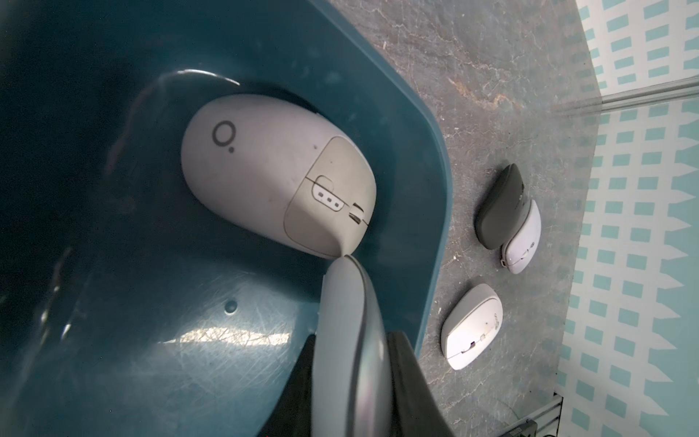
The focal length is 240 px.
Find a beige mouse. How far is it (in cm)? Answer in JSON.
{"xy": [264, 170], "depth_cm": 10.4}
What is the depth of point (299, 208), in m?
0.110
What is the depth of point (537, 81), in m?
0.365
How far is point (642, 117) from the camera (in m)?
0.628
